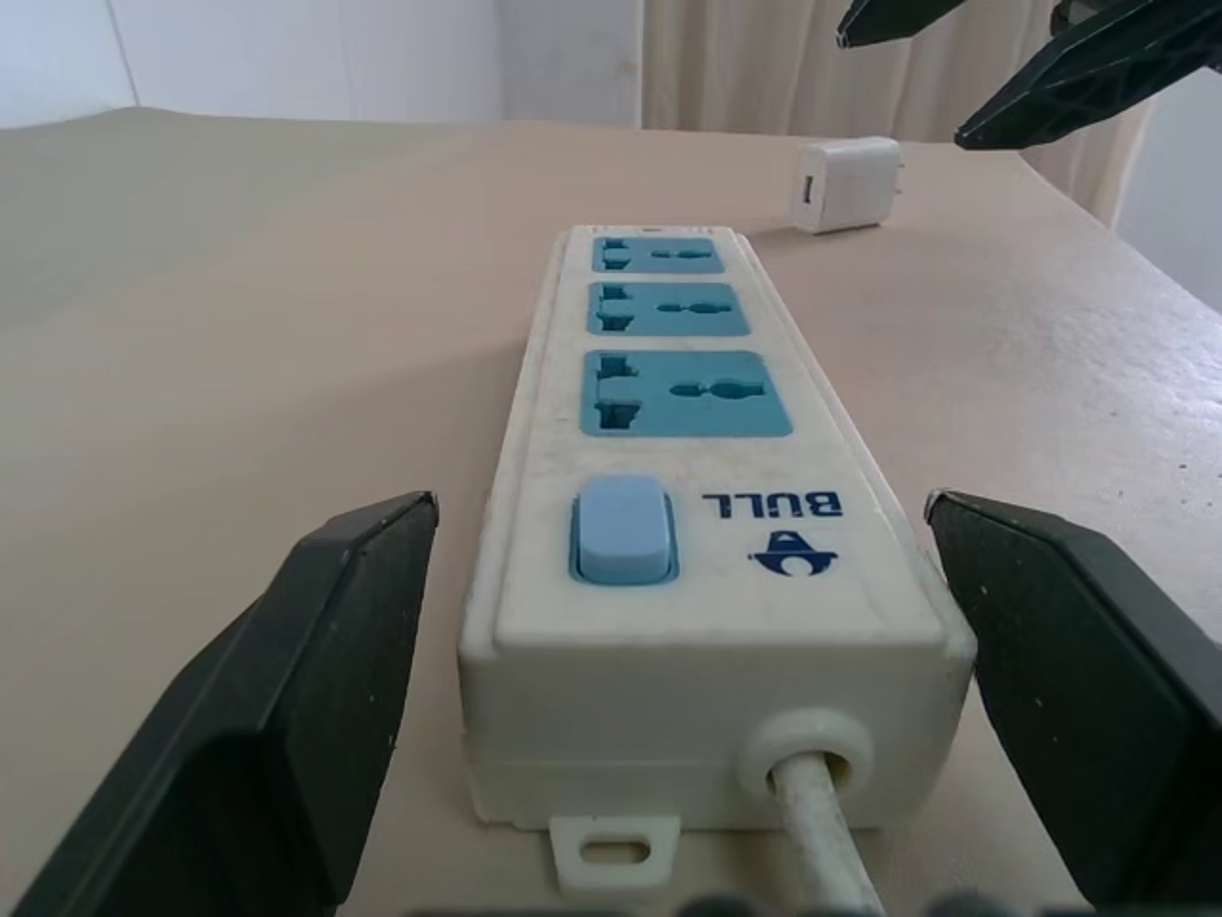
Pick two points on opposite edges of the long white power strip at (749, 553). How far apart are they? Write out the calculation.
Real size ≈ 5.7 cm
Opposite edges: (490, 502), (949, 594)
Size in pixels = √((949 − 490)² + (594 − 502)²) = 468 px
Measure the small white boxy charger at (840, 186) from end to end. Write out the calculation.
Real size ≈ 4.9 cm
Opposite edges: (795, 186), (898, 186)
Size in pixels = 898 − 795 = 103 px
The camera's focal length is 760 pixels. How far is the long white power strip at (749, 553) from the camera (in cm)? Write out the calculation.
Depth = focal length × real size ÷ size in pixels = 760 × 5.7 ÷ 468 = 9.3 cm
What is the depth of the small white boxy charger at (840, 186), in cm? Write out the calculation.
Depth = focal length × real size ÷ size in pixels = 760 × 4.9 ÷ 103 = 36.2 cm
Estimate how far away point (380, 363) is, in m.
0.222
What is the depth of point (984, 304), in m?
0.264
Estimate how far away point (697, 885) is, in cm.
9.1
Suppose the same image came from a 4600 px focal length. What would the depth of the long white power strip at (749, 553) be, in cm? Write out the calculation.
Depth = focal length × real size ÷ size in pixels = 4600 × 5.7 ÷ 468 = 56.0 cm
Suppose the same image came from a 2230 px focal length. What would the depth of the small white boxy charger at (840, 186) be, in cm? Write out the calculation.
Depth = focal length × real size ÷ size in pixels = 2230 × 4.9 ÷ 103 = 106.1 cm
